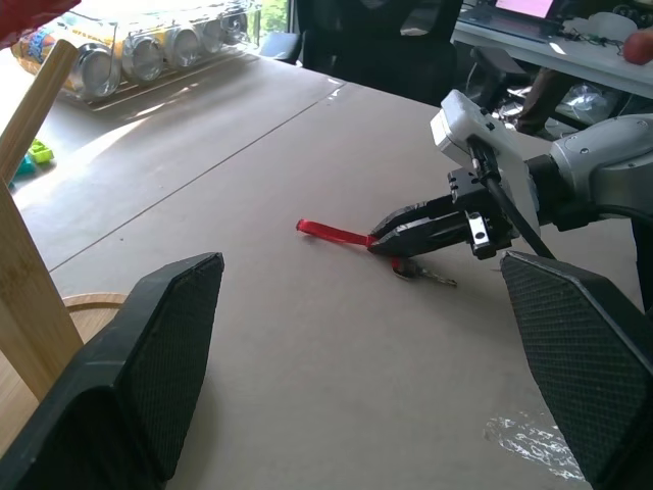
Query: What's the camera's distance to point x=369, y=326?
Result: I'd estimate 27.3 cm.
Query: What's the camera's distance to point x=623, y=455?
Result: I'd estimate 6.2 cm.
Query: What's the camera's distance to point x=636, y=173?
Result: I'd estimate 24.0 cm.
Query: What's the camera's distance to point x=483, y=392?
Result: I'd estimate 24.5 cm.
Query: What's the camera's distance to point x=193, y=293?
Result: I'd estimate 8.1 cm.
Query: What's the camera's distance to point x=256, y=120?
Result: I'd estimate 48.8 cm.
